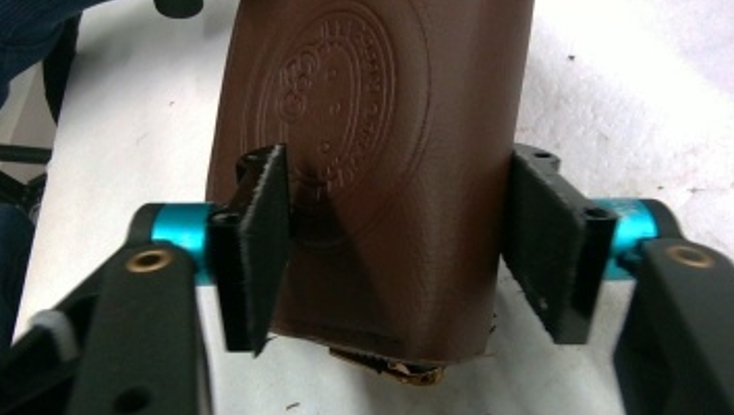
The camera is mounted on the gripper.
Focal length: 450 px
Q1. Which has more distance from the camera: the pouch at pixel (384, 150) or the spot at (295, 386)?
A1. The spot at (295, 386).

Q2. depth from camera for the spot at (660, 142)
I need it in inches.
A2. Approx. 4.6in.

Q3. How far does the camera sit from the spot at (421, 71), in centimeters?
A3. Approx. 7.7cm.

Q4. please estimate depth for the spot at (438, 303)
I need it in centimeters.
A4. Approx. 7.2cm.

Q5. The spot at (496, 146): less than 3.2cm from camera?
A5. No.

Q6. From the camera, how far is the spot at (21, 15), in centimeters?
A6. Approx. 20.1cm.

